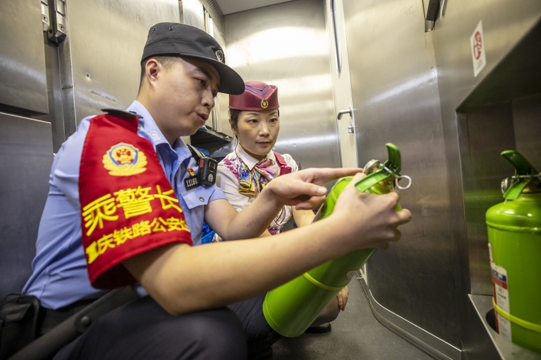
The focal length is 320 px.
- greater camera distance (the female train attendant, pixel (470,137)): The female train attendant
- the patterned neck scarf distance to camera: 108.9 cm
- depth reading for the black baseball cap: 74.3 cm
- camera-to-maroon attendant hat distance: 107.1 cm
